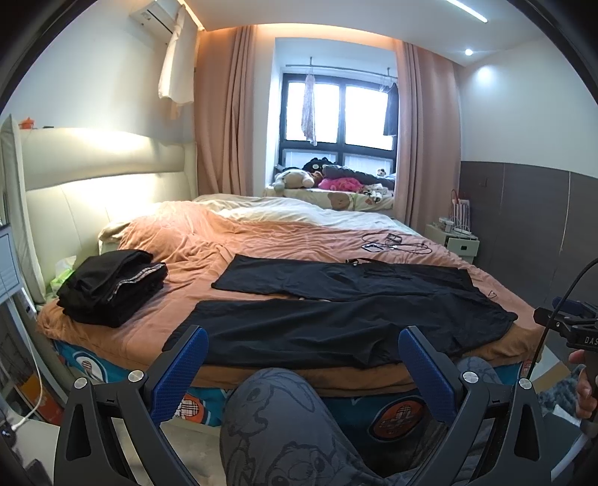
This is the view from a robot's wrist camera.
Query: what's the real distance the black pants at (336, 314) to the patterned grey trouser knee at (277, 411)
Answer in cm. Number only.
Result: 32.2
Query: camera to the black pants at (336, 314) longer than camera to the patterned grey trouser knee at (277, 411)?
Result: Yes.
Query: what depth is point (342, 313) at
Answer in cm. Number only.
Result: 53.1
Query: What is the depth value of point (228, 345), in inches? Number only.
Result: 15.7
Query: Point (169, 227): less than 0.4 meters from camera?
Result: No.
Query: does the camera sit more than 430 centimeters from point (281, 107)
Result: No.
